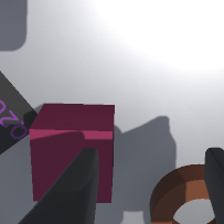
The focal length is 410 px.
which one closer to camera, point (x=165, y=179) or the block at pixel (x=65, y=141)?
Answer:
the block at pixel (x=65, y=141)
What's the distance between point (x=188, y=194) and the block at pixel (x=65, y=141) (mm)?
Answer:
78 millimetres
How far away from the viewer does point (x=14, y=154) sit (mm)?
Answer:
242 millimetres
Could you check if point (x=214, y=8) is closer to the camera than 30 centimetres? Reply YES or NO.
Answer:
YES
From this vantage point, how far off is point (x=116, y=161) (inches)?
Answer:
9.5 inches
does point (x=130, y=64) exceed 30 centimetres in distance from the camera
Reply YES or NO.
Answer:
NO
